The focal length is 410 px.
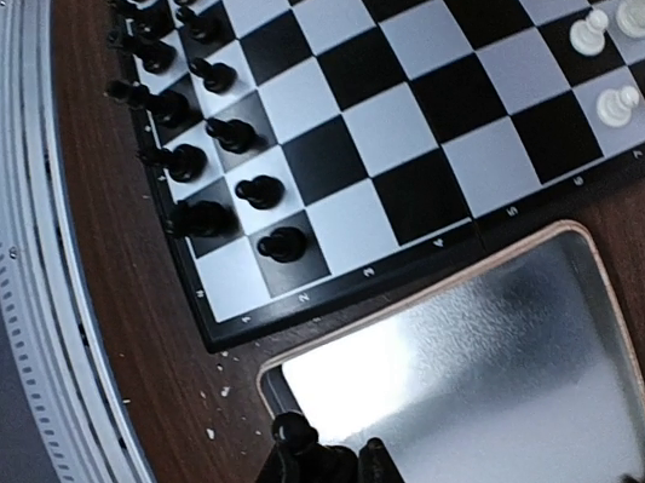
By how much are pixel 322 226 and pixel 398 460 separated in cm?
12.3

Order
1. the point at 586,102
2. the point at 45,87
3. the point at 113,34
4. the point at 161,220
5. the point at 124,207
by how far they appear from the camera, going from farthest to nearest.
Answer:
the point at 45,87, the point at 124,207, the point at 161,220, the point at 113,34, the point at 586,102

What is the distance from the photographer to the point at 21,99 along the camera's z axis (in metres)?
0.275

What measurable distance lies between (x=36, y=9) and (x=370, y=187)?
359mm

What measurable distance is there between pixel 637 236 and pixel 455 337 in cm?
9.8

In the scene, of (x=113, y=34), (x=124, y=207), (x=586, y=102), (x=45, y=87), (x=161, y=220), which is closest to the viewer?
(x=586, y=102)

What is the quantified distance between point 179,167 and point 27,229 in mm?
185

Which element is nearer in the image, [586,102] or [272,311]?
[586,102]

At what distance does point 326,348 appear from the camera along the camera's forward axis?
196 millimetres

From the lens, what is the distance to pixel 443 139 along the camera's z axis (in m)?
0.160

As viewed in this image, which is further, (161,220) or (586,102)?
(161,220)

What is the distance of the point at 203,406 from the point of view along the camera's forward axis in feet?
0.724

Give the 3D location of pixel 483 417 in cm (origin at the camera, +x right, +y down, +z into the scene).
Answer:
(7.6, 8.3, 17.2)

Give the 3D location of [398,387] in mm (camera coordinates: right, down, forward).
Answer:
(36, 69, 185)

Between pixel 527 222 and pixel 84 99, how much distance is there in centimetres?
28.5

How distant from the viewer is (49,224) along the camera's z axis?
0.854 feet

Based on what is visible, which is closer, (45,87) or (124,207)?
(124,207)

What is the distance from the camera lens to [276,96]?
0.182m

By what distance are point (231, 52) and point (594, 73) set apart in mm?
171

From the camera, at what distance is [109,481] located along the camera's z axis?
9.94 inches

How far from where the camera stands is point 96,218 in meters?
0.243

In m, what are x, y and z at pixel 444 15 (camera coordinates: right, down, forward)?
(0.054, -0.099, 0.157)

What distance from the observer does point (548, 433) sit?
6.38 inches
